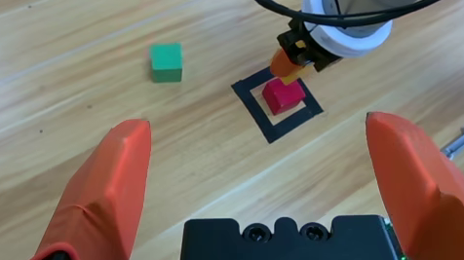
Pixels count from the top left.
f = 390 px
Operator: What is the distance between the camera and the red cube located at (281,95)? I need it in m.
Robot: about 0.533 m
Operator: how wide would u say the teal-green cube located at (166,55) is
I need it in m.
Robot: about 0.040 m
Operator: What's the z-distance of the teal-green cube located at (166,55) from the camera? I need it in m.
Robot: about 0.522 m
